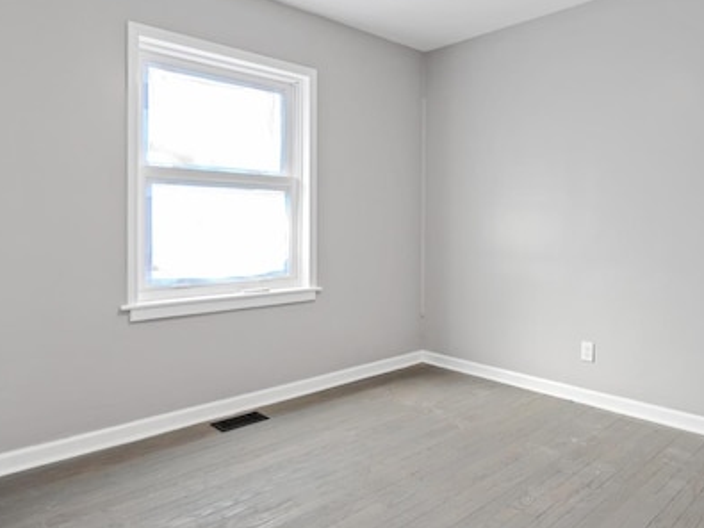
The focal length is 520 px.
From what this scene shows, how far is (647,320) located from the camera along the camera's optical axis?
10.5 feet

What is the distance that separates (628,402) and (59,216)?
3.36 m

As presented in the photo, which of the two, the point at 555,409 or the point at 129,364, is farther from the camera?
the point at 555,409

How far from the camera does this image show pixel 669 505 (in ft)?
7.41

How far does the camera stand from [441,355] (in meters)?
4.32

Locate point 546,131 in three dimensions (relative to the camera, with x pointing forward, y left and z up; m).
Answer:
(3.58, -1.33, 0.92)

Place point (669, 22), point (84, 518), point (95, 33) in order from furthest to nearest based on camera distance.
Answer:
point (669, 22), point (95, 33), point (84, 518)

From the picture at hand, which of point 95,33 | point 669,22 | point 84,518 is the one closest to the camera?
point 84,518

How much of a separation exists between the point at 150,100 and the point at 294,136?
1.02 m

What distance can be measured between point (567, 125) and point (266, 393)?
2.63 m

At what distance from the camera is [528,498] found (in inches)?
90.0

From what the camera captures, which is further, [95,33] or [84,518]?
[95,33]

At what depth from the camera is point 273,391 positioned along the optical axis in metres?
3.37

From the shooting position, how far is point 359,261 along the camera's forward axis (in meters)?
3.90

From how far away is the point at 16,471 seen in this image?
93.2 inches

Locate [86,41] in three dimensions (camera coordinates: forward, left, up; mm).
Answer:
(2464, 1327, 1110)

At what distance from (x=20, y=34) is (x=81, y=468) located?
6.64ft

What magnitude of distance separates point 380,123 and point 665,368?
8.05 ft

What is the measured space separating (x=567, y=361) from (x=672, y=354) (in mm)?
621

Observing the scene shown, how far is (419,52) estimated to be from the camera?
4.24m

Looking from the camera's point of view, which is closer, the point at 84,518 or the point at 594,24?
the point at 84,518

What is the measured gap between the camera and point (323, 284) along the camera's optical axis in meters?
3.67

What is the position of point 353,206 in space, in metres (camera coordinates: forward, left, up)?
(3.82, -0.01, 0.44)
